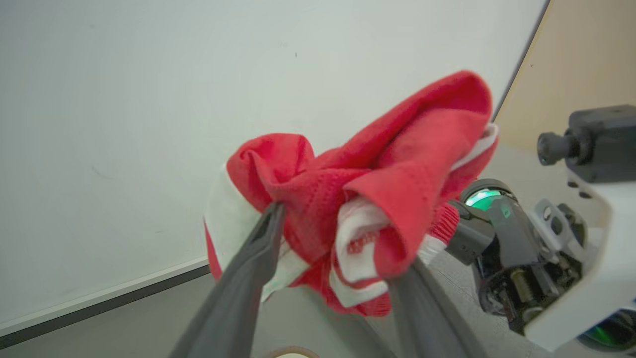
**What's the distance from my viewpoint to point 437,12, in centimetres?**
74.5 cm

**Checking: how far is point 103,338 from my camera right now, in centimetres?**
53.3 cm

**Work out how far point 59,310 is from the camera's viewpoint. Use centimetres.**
49.1 cm

